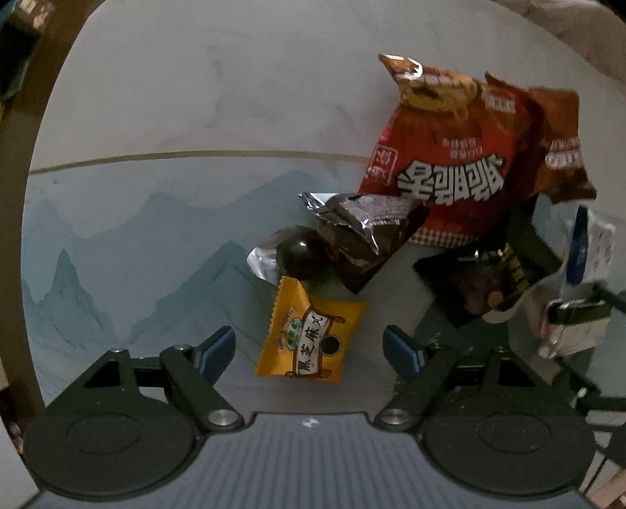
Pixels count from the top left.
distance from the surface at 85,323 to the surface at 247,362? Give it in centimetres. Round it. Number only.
12
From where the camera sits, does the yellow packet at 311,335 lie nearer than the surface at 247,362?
yes
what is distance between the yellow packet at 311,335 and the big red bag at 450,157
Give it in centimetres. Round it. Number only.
11
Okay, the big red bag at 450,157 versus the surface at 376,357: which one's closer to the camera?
big red bag at 450,157
